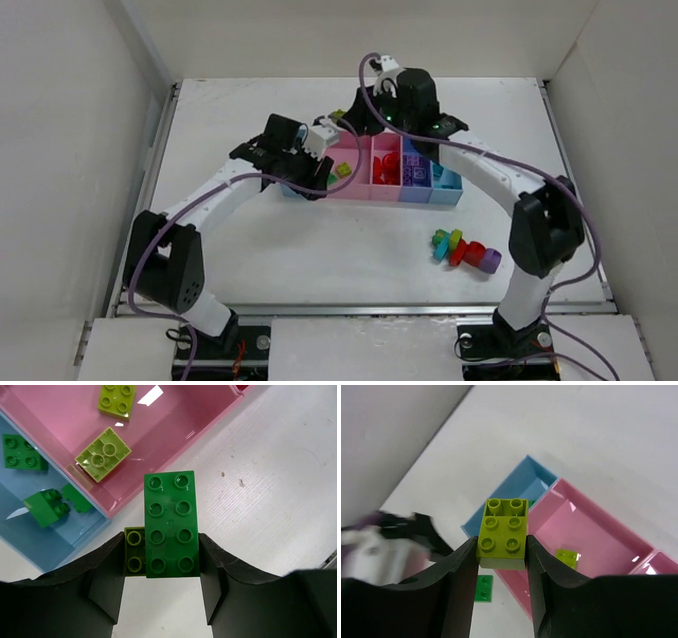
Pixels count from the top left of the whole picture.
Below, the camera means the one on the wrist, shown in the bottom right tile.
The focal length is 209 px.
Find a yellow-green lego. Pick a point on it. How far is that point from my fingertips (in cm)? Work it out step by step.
Where the fingertips would meet: at (503, 540), depth ≈ 14.9 cm
Yellow-green lego: at (501, 532), depth ≈ 13.5 cm
Forward = object depth - fingertip depth = 13.5 - 14.9 = -1.4 cm
Right of the fingertips ≈ 0.0 cm
Down from the fingertips ≈ -0.6 cm
Total distance = √(forward² + right² + down²) = √((-1.4)² + 0.0² + (-0.6)²) = 1.5 cm
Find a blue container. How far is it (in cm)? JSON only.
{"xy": [514, 485], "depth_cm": 36.4}
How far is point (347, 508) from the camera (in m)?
0.62
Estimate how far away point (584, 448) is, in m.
0.37
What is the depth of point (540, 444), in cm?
41.7
